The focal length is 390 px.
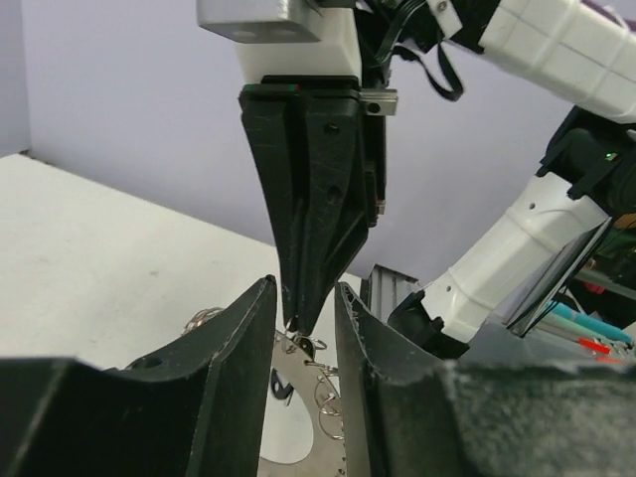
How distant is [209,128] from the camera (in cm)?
70.8

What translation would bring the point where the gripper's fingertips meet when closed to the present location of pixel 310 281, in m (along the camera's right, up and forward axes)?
(0.002, -0.003, 0.058)

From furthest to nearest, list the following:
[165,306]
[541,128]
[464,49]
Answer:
[541,128] > [165,306] > [464,49]

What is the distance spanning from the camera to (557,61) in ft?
0.886

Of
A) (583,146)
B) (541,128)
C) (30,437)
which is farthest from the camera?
(541,128)

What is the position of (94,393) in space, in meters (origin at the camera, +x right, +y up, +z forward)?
(-0.021, -0.014, 0.037)

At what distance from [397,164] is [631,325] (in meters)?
1.235

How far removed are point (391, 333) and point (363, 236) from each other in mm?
155

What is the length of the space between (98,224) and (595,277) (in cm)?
132.7

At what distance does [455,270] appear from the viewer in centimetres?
43.6

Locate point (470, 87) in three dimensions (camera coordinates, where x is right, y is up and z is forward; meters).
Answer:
(0.241, 0.241, 0.604)

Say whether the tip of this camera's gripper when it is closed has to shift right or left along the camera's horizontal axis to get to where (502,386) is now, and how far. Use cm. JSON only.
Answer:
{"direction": "right", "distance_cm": 2.0}

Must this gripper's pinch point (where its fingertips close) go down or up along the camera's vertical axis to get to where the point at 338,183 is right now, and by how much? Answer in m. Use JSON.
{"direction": "up", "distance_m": 0.046}

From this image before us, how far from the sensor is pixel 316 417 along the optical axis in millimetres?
223

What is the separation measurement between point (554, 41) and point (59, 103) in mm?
813

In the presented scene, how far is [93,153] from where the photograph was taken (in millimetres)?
769

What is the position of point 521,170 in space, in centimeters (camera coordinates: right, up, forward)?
(34.4, 12.2, 65.1)

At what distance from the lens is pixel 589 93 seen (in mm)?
291

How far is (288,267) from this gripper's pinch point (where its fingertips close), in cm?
6.1

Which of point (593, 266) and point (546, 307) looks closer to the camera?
point (546, 307)

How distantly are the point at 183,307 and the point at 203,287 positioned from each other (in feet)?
0.174

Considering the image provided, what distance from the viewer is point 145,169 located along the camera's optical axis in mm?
768

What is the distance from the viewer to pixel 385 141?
218mm

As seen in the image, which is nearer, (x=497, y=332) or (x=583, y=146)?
(x=583, y=146)

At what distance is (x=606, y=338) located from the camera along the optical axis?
850 millimetres

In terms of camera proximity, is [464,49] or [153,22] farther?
[153,22]

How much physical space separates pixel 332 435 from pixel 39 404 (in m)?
0.220
